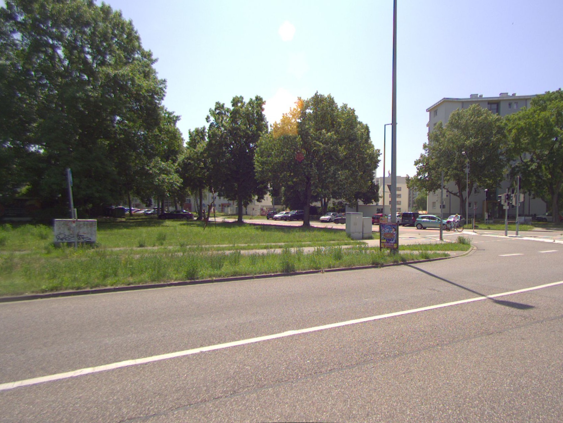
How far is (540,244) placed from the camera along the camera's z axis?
648 inches

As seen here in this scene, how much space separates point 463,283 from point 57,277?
332 inches

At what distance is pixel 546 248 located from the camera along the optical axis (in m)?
14.7

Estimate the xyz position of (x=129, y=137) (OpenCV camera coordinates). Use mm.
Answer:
(-14742, -6940, 34695)

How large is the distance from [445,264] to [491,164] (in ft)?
155

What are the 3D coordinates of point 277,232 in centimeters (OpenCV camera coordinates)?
(-21, 129, 2215)

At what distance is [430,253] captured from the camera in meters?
12.1

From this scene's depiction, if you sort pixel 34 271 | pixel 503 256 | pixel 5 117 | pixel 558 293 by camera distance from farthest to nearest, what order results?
pixel 5 117, pixel 503 256, pixel 34 271, pixel 558 293

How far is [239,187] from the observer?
123 ft

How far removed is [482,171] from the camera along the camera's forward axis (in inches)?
1913

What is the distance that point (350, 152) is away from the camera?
29.4 m

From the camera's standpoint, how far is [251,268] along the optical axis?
8668mm

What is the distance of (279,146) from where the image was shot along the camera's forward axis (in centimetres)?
3145

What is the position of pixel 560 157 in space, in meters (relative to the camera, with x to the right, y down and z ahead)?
(37.93, -7.11, 45.25)

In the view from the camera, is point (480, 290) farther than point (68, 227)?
No

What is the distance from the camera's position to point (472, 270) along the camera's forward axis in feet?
29.9

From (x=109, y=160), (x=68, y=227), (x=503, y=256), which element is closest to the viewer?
(x=503, y=256)

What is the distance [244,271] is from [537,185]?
56.7 meters

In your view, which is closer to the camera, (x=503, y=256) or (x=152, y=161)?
(x=503, y=256)

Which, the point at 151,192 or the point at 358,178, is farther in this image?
the point at 151,192

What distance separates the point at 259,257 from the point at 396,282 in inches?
163

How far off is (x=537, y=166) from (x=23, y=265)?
6699 centimetres

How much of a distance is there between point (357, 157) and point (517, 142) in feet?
88.9
